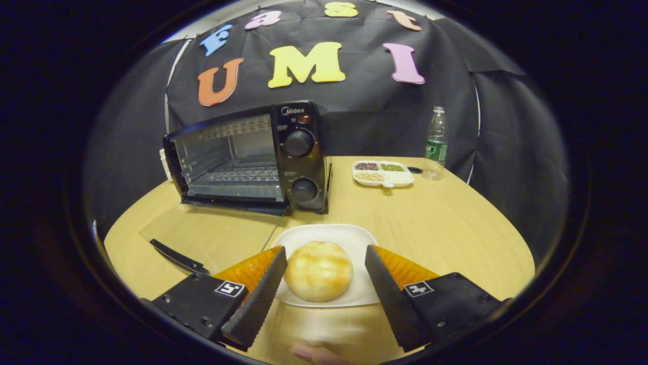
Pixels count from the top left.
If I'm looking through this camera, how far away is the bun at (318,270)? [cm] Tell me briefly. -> The bun at (318,270) appears at a camera distance of 12.6 cm.
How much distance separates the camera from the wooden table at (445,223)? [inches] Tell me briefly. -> In this image, the depth of the wooden table at (445,223) is roughly 8.7 in.
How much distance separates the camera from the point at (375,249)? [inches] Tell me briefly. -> The estimated depth of the point at (375,249) from the camera is 5.3 in.
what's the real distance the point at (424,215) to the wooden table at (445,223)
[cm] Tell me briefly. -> The Euclidean distance from the point at (424,215) to the wooden table at (445,223) measures 4.6 cm.
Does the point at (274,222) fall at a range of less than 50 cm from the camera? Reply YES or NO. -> YES
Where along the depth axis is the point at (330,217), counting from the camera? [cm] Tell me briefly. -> The z-distance from the camera to the point at (330,217) is 27.3 cm.
